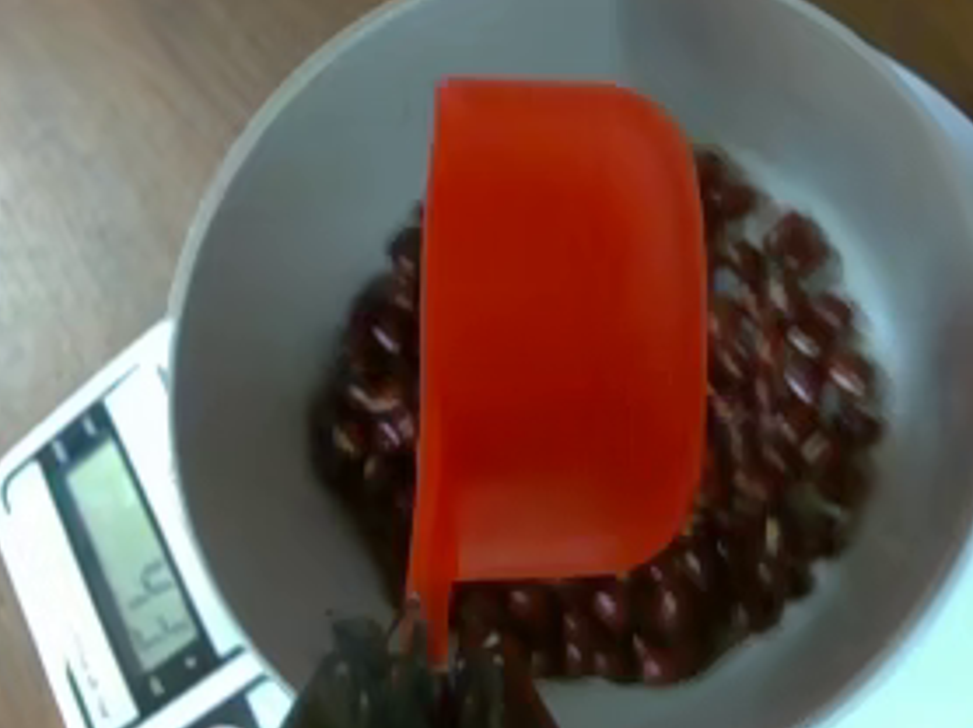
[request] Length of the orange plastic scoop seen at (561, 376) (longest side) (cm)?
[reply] close to 5 cm
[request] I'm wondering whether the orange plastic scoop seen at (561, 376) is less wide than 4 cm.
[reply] yep
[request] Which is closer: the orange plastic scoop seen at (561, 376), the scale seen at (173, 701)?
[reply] Pretty sure it's the orange plastic scoop.
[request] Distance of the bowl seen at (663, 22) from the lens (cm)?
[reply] The camera is 18 cm from the bowl seen at (663, 22).
